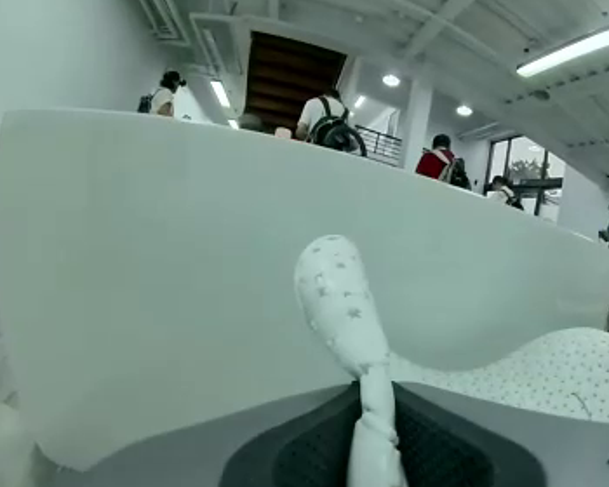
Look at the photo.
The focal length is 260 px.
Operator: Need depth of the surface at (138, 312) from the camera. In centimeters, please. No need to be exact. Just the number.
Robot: 32
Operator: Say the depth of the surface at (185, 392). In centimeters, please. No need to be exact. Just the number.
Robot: 34
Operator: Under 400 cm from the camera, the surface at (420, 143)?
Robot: Yep.
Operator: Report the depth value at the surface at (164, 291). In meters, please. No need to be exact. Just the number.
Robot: 0.31
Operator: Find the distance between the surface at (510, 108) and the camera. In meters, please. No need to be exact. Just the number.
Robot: 2.96
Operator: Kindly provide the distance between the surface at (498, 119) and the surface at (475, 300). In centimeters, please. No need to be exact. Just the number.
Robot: 430
